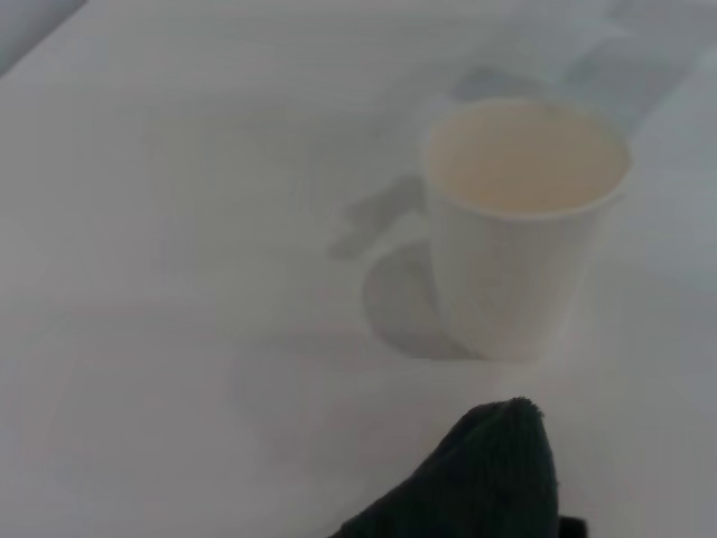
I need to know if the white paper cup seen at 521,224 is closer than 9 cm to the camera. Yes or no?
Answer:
no
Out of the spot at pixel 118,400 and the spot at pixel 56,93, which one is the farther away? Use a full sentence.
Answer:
Ranking the spot at pixel 118,400 and the spot at pixel 56,93 by depth, the farther comes out as the spot at pixel 56,93.
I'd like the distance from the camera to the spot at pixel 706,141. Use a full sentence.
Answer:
Measured from the camera, the spot at pixel 706,141 is 38.4 cm away.
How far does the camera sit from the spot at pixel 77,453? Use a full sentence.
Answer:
Relative to the camera, the spot at pixel 77,453 sits at a depth of 24.6 cm.
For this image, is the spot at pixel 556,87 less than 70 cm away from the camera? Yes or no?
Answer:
yes
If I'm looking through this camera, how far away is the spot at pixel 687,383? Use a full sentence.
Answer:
Relative to the camera, the spot at pixel 687,383 sits at a depth of 26.1 cm.
